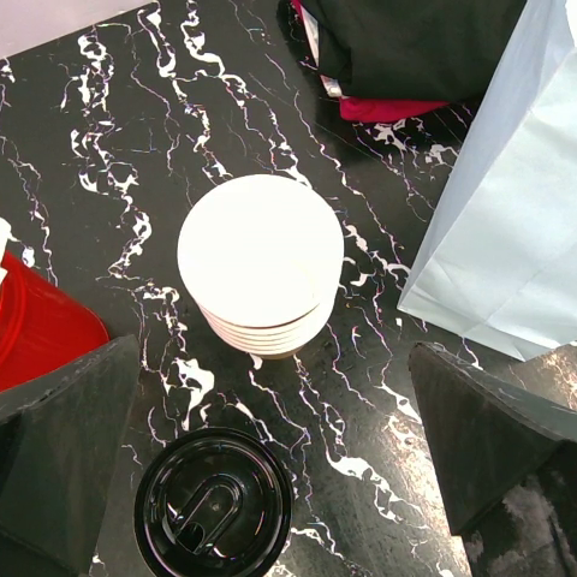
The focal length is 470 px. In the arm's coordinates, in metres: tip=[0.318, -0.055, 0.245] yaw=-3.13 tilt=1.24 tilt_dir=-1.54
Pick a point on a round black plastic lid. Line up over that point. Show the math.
Round black plastic lid: at (213, 507)
Spot straight below the gripper: (292, 425)
Offset right in the image: about -0.046 m
Offset up in the image: about -0.055 m
Image right, in the arm's axes = (cos(yaw), sin(yaw)) = (cos(-3.13), sin(-3.13)) = (-1.000, -0.012)
Image up, in the arm's axes = (-sin(yaw), cos(yaw)) = (0.012, -1.000)
Move = offset right * image right + offset up * image up = -0.046 * (-1.000, -0.012) + (-0.055) * (0.012, -1.000) = (0.045, 0.056) m
Goal = tip + move = (0.318, -0.055) + (0.045, 0.056) = (0.363, 0.001) m
Length of the move = sqrt(0.045^2 + 0.056^2) = 0.072 m
Lined up to begin with (within 0.02 m)? 0.072 >= 0.02, so no
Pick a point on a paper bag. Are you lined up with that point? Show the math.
Paper bag: at (543, 247)
Spot straight below the gripper: (292, 425)
Offset right in the image: about 0.131 m
Offset up in the image: about 0.072 m
Image right, in the arm's axes = (cos(yaw), sin(yaw)) = (cos(-3.13), sin(-3.13)) = (-1.000, -0.012)
Image up, in the arm's axes = (-sin(yaw), cos(yaw)) = (0.012, -1.000)
Move = offset right * image right + offset up * image up = 0.131 * (-1.000, -0.012) + 0.072 * (0.012, -1.000) = (-0.130, -0.074) m
Goal = tip + move = (0.318, -0.055) + (-0.130, -0.074) = (0.188, -0.129) m
Length of the move = sqrt((-0.130)^2 + (-0.074)^2) = 0.150 m
Lined up (within 0.02 m)? 0.150 >= 0.02, so no
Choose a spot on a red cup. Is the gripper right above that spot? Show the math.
Red cup: at (42, 329)
Spot straight below the gripper: (292, 425)
Offset right in the image: about -0.151 m
Offset up in the image: about 0.044 m
Image right, in the arm's axes = (cos(yaw), sin(yaw)) = (cos(-3.13), sin(-3.13)) = (-1.000, -0.012)
Image up, in the arm's axes = (-sin(yaw), cos(yaw)) = (0.012, -1.000)
Move = offset right * image right + offset up * image up = -0.151 * (-1.000, -0.012) + 0.044 * (0.012, -1.000) = (0.152, -0.042) m
Goal = tip + move = (0.318, -0.055) + (0.152, -0.042) = (0.470, -0.097) m
Length of the move = sqrt(0.152^2 + (-0.042)^2) = 0.158 m
Lined up (within 0.02 m)? 0.158 >= 0.02, so no
